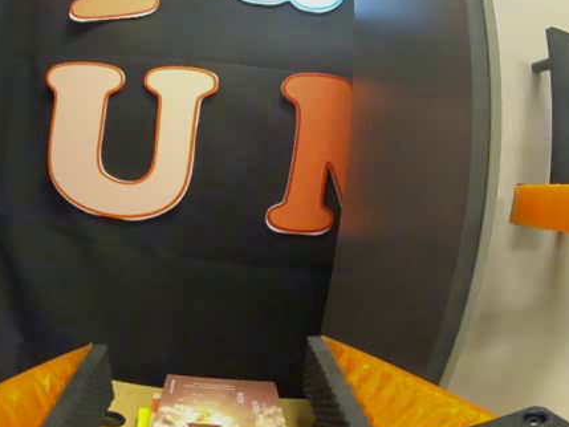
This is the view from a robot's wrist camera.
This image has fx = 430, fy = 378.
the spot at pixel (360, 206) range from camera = 57.2 cm
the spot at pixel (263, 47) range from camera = 73.8 cm
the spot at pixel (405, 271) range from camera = 39.7 cm
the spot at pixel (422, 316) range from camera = 34.2 cm
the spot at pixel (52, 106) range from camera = 69.4 cm
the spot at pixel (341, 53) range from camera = 76.1 cm
